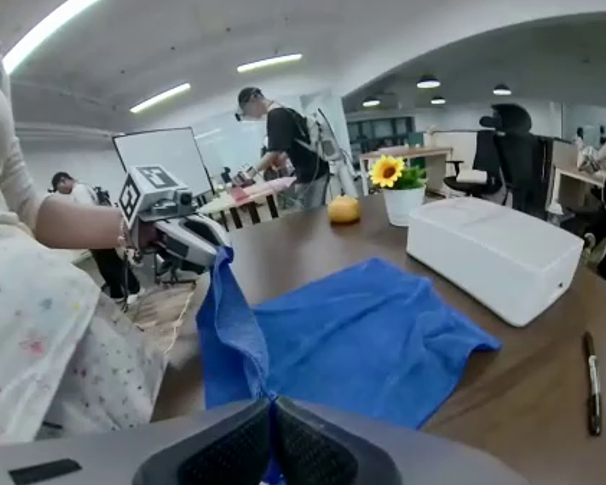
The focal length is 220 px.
Prompt: which is nearer, point (144, 431) or point (209, 102)
Response: Point (144, 431).

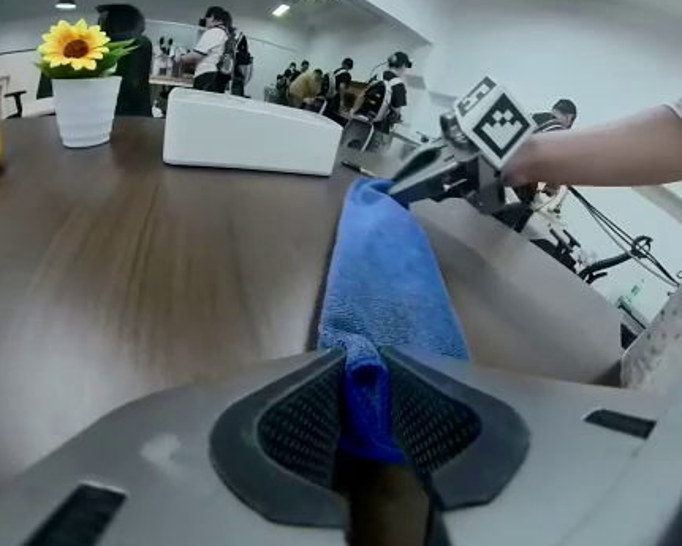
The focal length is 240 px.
Prompt: which is nearer, point (249, 372) or point (182, 265)
Response: Point (249, 372).

